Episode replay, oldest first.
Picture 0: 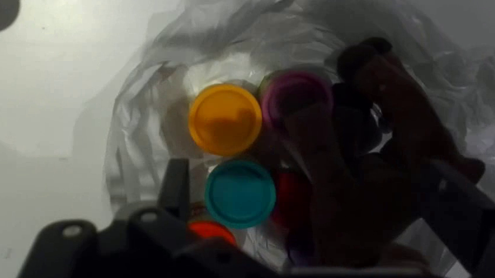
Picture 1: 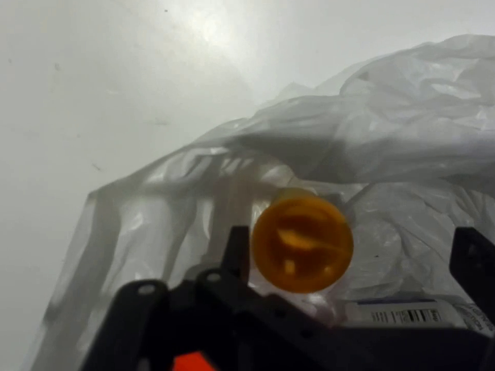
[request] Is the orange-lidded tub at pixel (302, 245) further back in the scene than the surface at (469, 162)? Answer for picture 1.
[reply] yep
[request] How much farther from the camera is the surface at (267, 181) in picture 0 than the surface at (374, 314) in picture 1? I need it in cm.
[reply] 8.3
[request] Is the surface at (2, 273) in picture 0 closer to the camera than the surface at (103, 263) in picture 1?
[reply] nope
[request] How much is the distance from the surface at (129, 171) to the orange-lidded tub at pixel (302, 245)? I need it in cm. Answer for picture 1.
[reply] 12.2
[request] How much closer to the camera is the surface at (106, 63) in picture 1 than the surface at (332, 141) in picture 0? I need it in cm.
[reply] 4.3
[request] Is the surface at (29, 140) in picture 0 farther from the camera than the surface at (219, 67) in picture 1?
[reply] yep
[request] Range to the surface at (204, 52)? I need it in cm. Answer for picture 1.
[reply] 22.4
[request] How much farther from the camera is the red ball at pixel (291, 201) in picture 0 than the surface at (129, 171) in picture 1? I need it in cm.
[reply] 9.4
